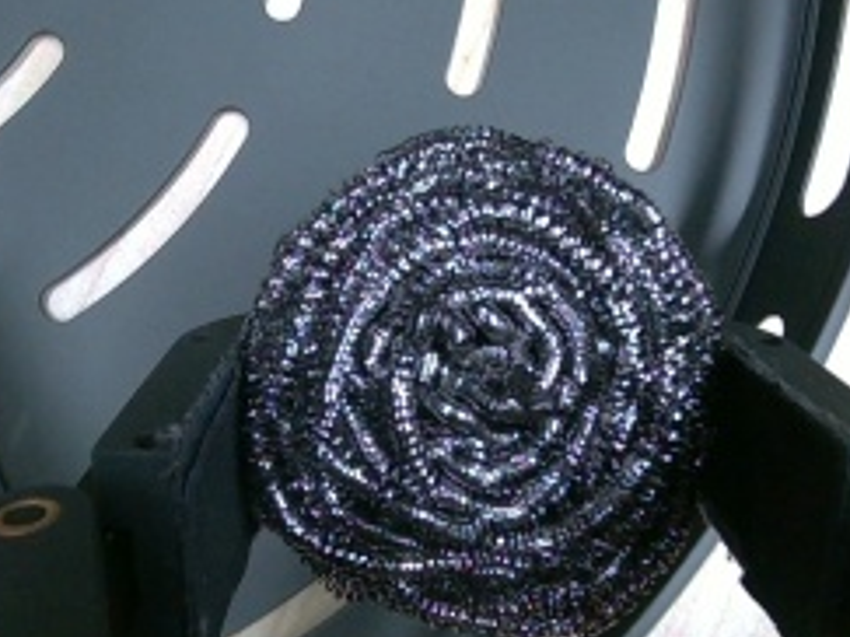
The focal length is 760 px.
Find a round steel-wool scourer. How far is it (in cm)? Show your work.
Location: (484, 334)
Opposite edges: (451, 625), (504, 134)
Apparent size = sqrt((504 - 451)^2 + (625 - 134)^2) = 494 px
Physical size: about 5.6 cm
Distance = focal length * physical size / apparent size = 760 * 5.6 / 494 = 8.6 cm
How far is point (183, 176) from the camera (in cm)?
15.6
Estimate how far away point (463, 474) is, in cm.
8.3
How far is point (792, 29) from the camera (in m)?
0.16
